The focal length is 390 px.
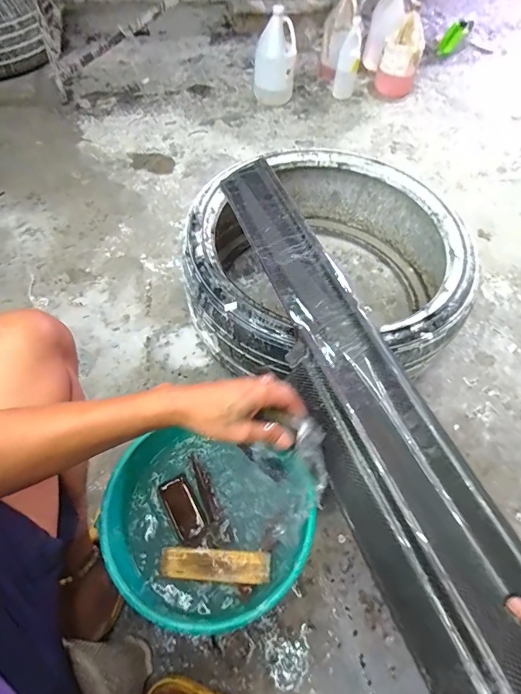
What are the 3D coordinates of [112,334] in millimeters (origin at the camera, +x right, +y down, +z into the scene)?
(-366, -30, 961)

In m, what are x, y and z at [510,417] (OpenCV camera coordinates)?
(0.563, 0.159, 0.877)

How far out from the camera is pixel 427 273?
3.423ft

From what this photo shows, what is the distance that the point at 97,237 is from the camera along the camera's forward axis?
1.122 metres

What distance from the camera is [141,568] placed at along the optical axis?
53.6cm

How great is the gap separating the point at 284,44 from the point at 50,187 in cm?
95.4

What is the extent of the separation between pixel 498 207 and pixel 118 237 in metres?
1.198

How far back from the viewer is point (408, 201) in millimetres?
1004

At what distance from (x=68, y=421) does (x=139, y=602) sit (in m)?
0.260

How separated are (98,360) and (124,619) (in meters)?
0.526

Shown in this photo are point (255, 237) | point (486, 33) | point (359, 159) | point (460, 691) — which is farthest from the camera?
point (486, 33)

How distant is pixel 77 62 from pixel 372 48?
1209mm

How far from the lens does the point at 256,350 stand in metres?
0.716

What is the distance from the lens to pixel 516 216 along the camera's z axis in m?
1.248

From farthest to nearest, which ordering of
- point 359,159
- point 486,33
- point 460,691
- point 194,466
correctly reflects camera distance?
point 486,33 → point 359,159 → point 194,466 → point 460,691

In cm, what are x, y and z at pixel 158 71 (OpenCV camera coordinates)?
(-41.9, -113.4, 160.4)

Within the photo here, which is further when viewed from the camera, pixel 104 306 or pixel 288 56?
pixel 288 56

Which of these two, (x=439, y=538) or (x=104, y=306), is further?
(x=104, y=306)

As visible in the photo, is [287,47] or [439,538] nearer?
[439,538]

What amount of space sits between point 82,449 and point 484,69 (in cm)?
230.2

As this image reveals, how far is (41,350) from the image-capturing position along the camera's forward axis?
1.557 ft

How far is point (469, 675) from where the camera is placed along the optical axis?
0.401 metres

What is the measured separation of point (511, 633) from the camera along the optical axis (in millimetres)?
436
